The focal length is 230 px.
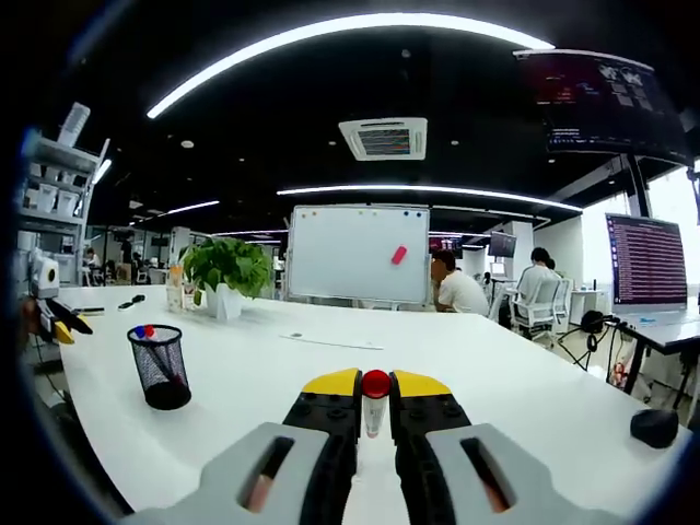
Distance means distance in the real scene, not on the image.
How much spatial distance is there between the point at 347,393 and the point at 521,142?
3333mm

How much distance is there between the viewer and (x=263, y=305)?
1070 millimetres

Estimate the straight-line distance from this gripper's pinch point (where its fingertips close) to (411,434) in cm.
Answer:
6.9

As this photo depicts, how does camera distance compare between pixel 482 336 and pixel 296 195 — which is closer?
pixel 482 336

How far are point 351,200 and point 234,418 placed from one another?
4.887m

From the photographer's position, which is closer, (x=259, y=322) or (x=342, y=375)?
(x=342, y=375)

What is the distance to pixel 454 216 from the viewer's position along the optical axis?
4943mm

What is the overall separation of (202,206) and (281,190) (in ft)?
7.609

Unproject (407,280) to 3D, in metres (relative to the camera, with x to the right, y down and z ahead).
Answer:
(0.250, 0.081, 1.407)

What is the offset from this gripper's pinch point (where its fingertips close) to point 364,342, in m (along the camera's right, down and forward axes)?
(-0.016, 0.148, 0.474)

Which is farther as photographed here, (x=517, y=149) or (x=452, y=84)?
(x=517, y=149)

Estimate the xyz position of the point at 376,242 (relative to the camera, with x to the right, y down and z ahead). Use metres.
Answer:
(0.063, -0.155, 1.429)

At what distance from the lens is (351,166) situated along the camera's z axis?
3.371 meters

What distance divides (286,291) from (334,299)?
33.5 cm

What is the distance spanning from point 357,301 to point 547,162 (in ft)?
11.228

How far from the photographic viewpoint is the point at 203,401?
0.724 ft

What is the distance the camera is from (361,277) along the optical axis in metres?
1.445

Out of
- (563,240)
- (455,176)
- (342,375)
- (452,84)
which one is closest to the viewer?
(342,375)

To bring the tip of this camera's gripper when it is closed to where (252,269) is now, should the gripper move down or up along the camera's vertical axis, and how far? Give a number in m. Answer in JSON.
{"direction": "up", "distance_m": 0.048}

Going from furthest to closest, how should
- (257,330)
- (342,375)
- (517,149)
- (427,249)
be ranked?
1. (517,149)
2. (427,249)
3. (257,330)
4. (342,375)

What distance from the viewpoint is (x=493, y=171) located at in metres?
3.057

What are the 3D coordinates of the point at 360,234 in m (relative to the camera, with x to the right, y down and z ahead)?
(-0.039, -0.205, 1.442)

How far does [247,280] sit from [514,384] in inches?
31.95

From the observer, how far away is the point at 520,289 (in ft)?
7.403

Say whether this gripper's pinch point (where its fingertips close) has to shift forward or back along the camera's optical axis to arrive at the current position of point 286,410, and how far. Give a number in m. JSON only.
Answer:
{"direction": "forward", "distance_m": 0.126}

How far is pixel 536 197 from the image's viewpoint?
3646mm

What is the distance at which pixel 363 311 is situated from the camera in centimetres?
112.9
